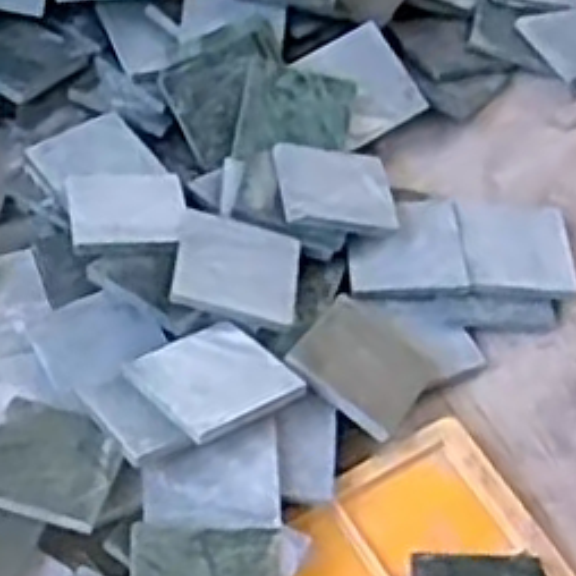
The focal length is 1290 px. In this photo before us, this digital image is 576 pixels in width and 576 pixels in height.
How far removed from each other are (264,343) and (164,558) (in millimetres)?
101

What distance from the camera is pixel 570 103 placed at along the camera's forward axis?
2.085 feet

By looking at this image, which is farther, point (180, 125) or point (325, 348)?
point (180, 125)

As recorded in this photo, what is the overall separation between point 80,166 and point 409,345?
0.164 meters

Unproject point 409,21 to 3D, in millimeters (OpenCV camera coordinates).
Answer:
(59, -131, 652)

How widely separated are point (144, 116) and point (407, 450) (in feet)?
0.682

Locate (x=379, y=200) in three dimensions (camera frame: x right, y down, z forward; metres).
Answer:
(0.039, -0.037, 0.560)

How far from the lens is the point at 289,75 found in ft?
1.920

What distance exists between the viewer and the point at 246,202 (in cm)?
54.4

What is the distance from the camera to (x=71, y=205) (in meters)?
0.540

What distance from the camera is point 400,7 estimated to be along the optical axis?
0.649m

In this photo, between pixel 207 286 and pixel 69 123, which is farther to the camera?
pixel 69 123

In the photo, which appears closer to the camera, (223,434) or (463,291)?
(223,434)

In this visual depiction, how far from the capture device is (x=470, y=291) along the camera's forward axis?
54.8 cm

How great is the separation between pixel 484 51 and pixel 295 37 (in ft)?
0.307

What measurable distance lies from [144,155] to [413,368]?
156 mm

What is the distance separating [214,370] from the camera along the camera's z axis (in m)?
0.483

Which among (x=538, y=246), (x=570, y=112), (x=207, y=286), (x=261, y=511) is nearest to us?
(x=261, y=511)

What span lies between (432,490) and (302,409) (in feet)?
0.190

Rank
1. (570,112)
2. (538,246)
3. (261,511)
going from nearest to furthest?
1. (261,511)
2. (538,246)
3. (570,112)

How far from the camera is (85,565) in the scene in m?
0.454

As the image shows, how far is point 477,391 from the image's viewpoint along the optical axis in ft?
1.749

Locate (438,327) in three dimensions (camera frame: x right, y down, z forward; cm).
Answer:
(6.2, 1.7, 54.0)
